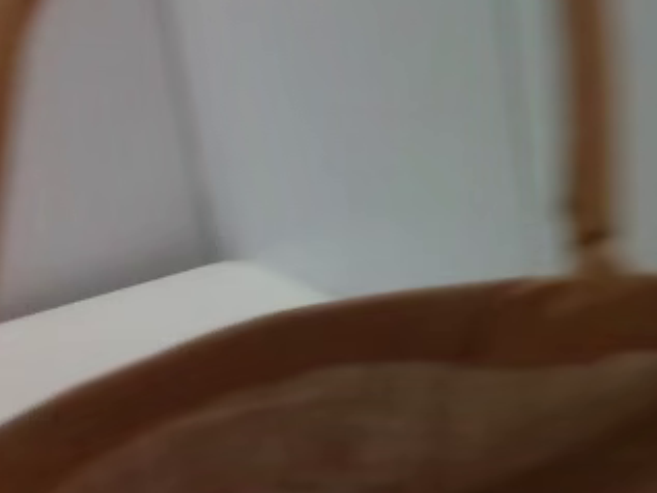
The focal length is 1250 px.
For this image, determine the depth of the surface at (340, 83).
Its depth is about 76.8cm.
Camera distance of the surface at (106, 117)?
It's about 93.9cm away.
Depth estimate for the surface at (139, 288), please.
Approximately 97.3cm.
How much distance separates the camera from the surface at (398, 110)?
Around 71.8cm.
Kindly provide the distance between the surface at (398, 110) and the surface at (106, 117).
Around 29.9cm.
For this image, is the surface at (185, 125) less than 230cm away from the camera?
Yep
